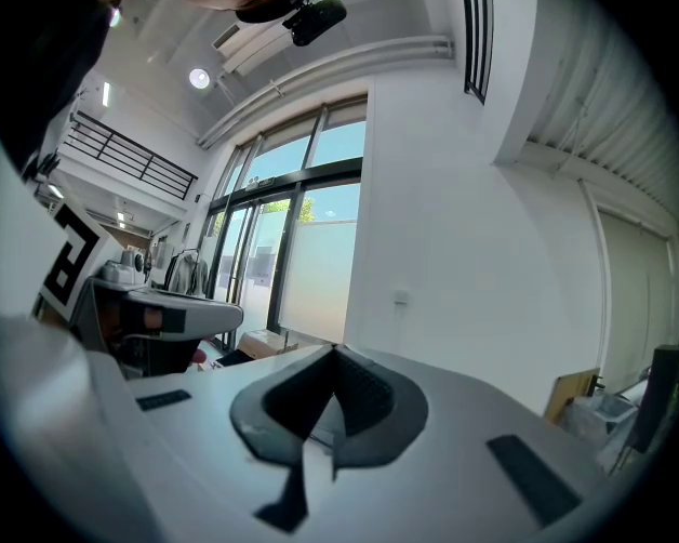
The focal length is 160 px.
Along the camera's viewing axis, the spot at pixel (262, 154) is 261 cm out.
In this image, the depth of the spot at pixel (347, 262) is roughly 156 cm.
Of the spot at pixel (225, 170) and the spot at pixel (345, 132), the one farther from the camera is the spot at pixel (225, 170).
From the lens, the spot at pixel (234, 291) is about 211 cm away.
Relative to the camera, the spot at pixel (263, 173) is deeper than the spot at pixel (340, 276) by 85 cm.
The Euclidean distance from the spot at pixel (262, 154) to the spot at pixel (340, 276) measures 300 cm.
